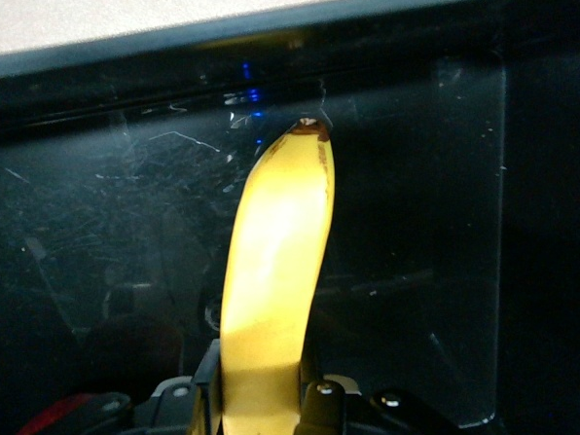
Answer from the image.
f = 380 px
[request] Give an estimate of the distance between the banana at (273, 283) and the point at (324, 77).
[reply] The actual distance between the banana at (273, 283) and the point at (324, 77) is close to 3.7 in.
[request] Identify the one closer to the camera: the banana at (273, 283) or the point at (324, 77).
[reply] Measured from the camera, the closer of the banana at (273, 283) and the point at (324, 77) is the banana at (273, 283).
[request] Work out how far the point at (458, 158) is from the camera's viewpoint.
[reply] The z-distance from the camera to the point at (458, 158) is 7.1 in.
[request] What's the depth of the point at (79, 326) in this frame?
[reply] The picture puts the point at (79, 326) at a depth of 7.8 in.
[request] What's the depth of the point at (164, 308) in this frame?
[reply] Along the camera's viewing axis, the point at (164, 308) is 7.7 in out.
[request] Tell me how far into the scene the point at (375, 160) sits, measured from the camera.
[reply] The distance between the camera and the point at (375, 160) comes out to 7.0 in.
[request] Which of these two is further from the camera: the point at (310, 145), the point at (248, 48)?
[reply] Comparing how far the point at (310, 145) and the point at (248, 48) are from the camera, the farther is the point at (310, 145).
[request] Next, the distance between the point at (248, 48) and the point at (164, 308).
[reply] The Euclidean distance from the point at (248, 48) to the point at (164, 308) measures 5.9 in.
